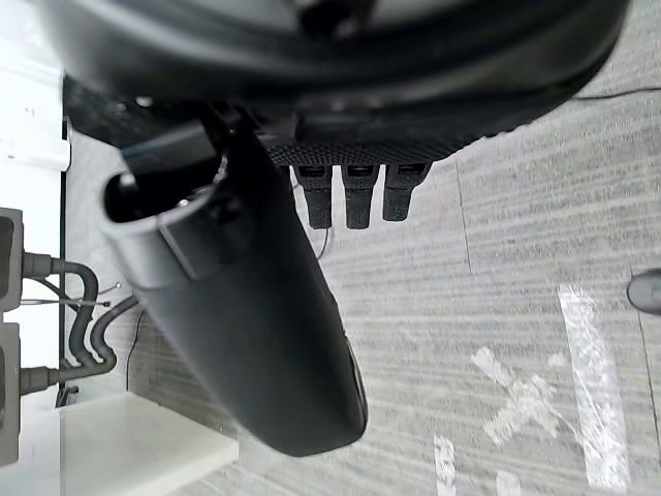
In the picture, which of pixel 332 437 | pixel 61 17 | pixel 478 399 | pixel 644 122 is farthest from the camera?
pixel 478 399

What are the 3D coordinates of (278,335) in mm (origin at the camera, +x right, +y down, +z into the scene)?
(-11, 16, 61)

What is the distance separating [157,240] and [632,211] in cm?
62.4

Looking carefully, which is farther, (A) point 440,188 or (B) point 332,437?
(A) point 440,188

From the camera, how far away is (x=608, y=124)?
0.48 m

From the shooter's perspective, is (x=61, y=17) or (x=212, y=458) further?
(x=212, y=458)

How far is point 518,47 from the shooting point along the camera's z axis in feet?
0.14

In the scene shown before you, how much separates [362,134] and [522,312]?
60.3 cm

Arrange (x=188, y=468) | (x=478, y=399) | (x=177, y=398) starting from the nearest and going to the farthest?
(x=478, y=399)
(x=188, y=468)
(x=177, y=398)

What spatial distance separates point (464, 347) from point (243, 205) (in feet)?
2.15

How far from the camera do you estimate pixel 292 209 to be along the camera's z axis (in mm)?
66

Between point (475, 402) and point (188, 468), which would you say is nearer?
point (475, 402)

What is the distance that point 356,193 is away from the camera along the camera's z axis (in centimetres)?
14.8

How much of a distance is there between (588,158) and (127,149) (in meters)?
0.63

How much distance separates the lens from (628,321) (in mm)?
458

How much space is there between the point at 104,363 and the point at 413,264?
1.06 m

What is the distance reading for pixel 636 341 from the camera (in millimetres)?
452

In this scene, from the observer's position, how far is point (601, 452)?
0.47m

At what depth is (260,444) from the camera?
3.367 feet

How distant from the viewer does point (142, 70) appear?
0.04m

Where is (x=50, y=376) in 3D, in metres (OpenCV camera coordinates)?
(-0.845, 0.369, 0.917)

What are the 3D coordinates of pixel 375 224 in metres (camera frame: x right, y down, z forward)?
(0.097, -0.066, 0.747)

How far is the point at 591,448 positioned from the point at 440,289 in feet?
1.12
